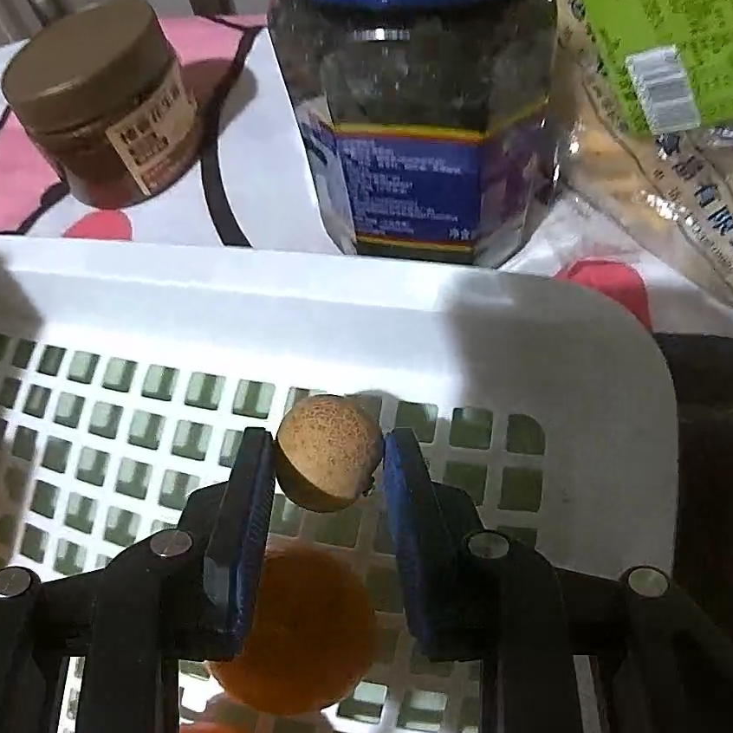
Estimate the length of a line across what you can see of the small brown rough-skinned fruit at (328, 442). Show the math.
True size ≈ 2.8 cm
Opposite edges: (325, 512), (331, 394)
Size in pixels = sqrt((331 - 325)^2 + (512 - 394)^2) = 118 px
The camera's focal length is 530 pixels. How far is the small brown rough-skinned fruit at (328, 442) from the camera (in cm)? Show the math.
Depth = focal length * true size / size in pixels = 530 * 2.8 / 118 = 12.6 cm
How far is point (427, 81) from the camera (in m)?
0.107
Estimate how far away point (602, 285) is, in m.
0.164
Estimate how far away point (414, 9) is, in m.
0.095
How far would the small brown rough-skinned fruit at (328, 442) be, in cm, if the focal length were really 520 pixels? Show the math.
Depth = focal length * true size / size in pixels = 520 * 2.8 / 118 = 12.3 cm
